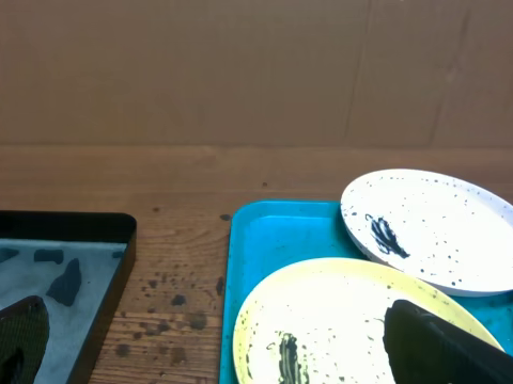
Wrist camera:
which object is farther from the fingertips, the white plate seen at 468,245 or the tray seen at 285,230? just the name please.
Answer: white plate
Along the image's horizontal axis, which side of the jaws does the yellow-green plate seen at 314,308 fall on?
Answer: right
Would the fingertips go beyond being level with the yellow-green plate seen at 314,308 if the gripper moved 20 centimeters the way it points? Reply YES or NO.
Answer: YES
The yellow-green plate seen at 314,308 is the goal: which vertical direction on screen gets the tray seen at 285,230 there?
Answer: down
